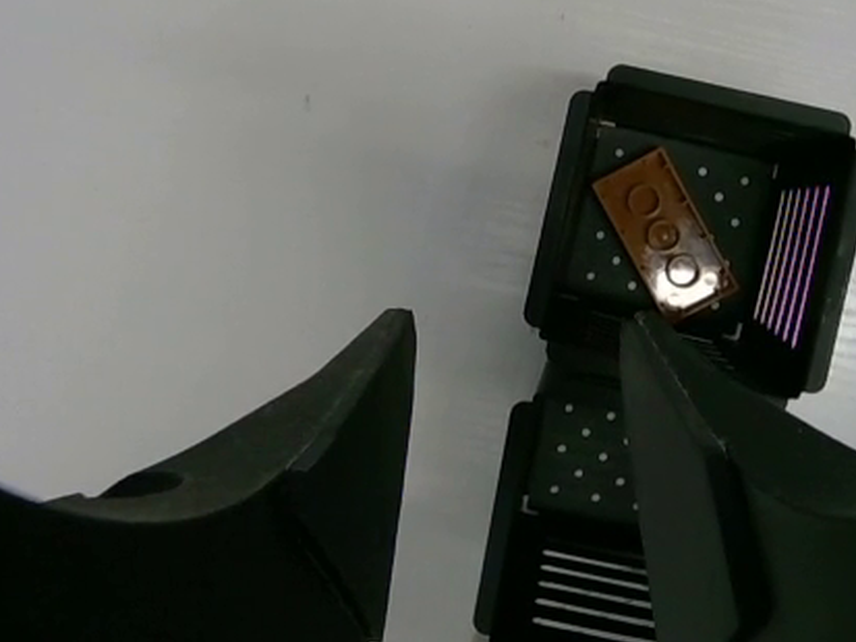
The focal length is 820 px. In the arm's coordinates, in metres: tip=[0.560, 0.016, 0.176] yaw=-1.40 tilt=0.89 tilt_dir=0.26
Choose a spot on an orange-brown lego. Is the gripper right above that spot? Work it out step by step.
Orange-brown lego: at (647, 203)
Spot straight below the gripper: (547, 294)
Gap right in the picture ≈ 0.033 m
Gap up in the picture ≈ 0.029 m
Picture right, in the arm's axes = (cos(yaw), sin(yaw)) = (cos(-1.40), sin(-1.40)) = (0.170, -0.985)
Picture up, in the arm's axes = (-sin(yaw), cos(yaw)) = (0.985, 0.170)
Move = gap right · picture right + gap up · picture up = 0.033 · (0.170, -0.985) + 0.029 · (0.985, 0.170) = (0.034, -0.028) m
Goal = tip + move = (0.560, 0.016) + (0.034, -0.028) = (0.594, -0.012) m
Length of the move = √(0.034² + (-0.028)²) = 0.044 m
Lined up (within 0.02 m)? 0.044 ≥ 0.02, so no
